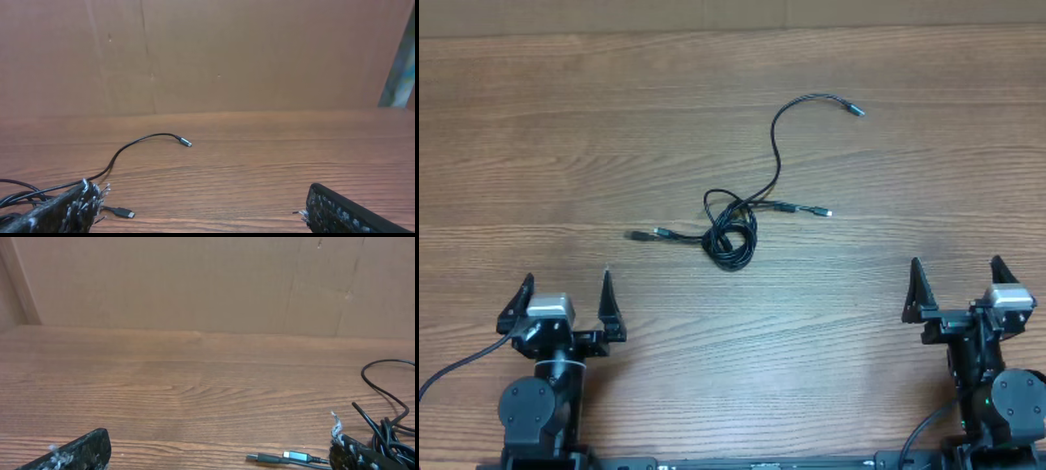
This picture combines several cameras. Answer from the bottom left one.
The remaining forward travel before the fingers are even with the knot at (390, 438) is 125 millimeters.
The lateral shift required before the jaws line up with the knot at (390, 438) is 195 millimeters to the right.
